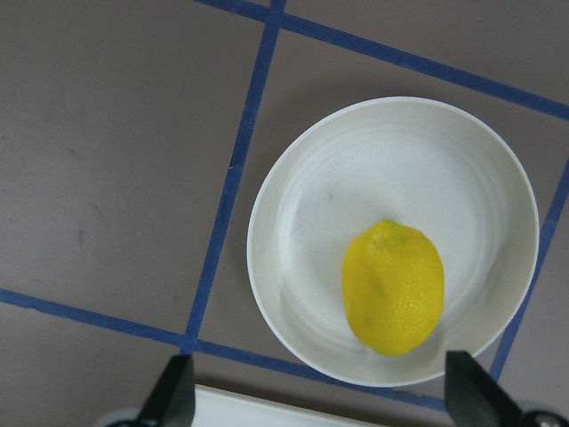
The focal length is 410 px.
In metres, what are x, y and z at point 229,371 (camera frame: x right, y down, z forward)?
(-0.043, 0.121, 0.317)

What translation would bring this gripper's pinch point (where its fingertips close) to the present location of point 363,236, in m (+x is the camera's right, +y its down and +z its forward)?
(0.037, -0.043, 0.105)

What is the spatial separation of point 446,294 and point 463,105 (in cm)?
13.8

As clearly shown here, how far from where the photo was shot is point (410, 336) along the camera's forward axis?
9.86 inches

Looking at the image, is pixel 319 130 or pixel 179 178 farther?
pixel 179 178

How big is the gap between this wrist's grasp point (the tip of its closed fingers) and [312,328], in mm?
146

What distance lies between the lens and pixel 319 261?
30.0 centimetres

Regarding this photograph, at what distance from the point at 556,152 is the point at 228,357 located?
284 mm

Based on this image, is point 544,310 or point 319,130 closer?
point 319,130

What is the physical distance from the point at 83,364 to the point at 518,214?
33.4 centimetres

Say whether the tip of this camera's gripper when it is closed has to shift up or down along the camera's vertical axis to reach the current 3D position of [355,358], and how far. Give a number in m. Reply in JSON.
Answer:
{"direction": "down", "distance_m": 0.049}

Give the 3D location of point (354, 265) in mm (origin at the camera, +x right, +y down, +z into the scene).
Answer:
(43, 33, 260)

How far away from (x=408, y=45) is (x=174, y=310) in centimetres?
25.0

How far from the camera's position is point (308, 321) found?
11.96 inches

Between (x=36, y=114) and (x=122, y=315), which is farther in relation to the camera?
(x=122, y=315)

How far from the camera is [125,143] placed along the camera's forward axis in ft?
0.932

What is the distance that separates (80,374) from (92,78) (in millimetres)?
216

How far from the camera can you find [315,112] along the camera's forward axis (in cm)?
28.6

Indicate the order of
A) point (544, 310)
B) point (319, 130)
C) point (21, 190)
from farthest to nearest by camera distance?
point (544, 310)
point (21, 190)
point (319, 130)

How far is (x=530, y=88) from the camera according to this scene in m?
0.290

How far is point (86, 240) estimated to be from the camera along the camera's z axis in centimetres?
29.4

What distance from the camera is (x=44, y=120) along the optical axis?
27.9 cm

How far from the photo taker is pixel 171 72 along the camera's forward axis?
27.7 cm

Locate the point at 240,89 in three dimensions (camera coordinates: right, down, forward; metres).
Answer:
(-0.031, -0.084, 0.281)

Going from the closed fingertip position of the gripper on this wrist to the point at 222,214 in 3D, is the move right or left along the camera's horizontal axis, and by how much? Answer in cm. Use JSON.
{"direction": "left", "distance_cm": 5.7}

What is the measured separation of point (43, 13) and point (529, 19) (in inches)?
12.82

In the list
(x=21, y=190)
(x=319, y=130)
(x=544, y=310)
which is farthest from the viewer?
(x=544, y=310)
